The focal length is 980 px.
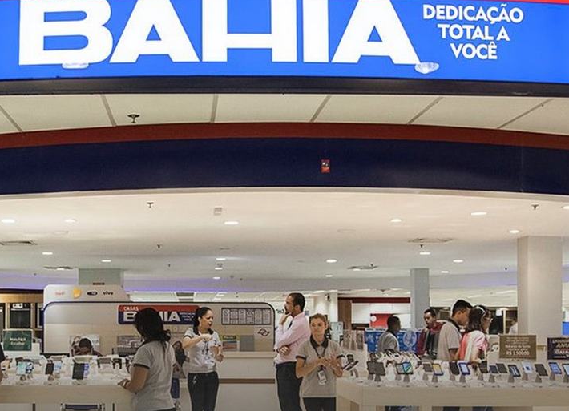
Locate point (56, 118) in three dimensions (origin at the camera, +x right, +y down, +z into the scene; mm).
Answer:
(-1656, -635, 7102)

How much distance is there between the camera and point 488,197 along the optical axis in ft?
27.5

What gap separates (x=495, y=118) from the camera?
23.5 ft

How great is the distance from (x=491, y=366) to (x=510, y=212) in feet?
8.55

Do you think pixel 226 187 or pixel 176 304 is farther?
pixel 176 304

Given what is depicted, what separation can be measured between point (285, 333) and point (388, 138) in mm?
1886

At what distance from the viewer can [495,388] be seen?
24.4 feet

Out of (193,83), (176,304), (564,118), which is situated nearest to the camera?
(193,83)

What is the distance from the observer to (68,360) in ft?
26.4

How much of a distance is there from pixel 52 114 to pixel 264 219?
4.22m

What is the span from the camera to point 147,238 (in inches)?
526

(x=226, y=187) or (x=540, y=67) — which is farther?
(x=226, y=187)

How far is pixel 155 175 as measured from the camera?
7910 millimetres

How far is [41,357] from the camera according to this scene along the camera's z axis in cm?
830

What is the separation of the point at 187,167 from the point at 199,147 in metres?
0.19

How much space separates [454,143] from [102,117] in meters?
2.82

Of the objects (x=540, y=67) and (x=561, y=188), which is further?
(x=561, y=188)

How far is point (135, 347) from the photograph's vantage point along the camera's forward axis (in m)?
12.3

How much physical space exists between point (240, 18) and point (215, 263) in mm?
15291

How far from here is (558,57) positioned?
4.18m

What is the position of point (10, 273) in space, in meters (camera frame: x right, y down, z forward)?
(-7.03, 1.75, 25.15)

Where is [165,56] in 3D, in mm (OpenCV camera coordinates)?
(-477, -597, 3917)

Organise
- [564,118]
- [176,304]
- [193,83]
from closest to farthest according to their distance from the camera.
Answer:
1. [193,83]
2. [564,118]
3. [176,304]
